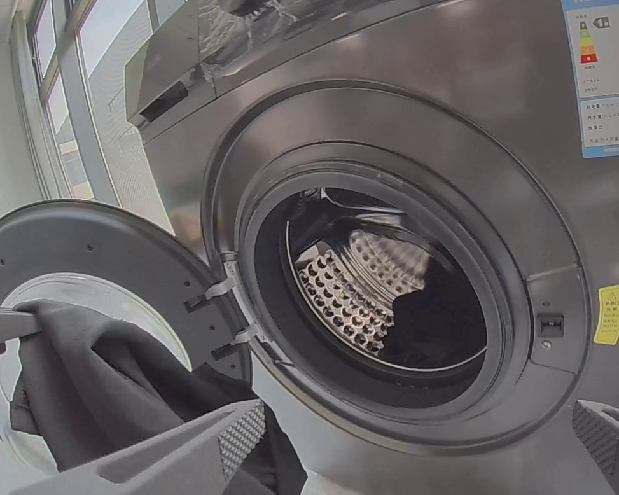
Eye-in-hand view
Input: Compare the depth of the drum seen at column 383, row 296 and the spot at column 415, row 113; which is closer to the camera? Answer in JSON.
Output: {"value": "spot at column 415, row 113"}
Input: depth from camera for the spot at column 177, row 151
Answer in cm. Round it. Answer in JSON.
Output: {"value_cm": 41}
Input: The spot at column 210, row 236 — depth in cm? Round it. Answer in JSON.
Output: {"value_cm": 44}
